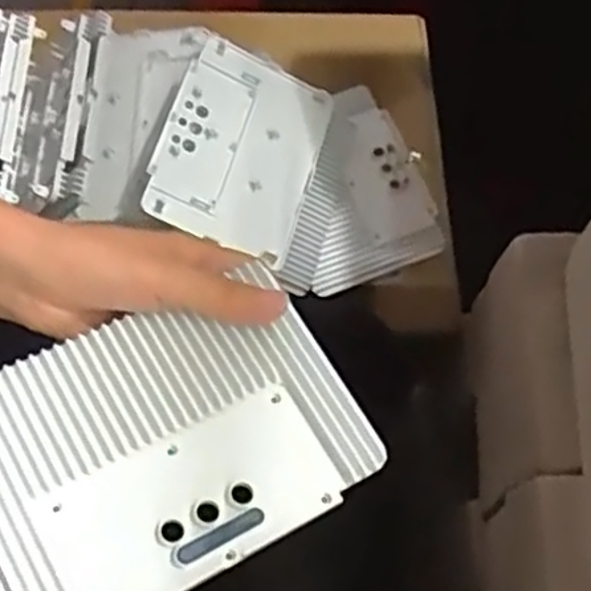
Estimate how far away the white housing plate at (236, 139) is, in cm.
72.4
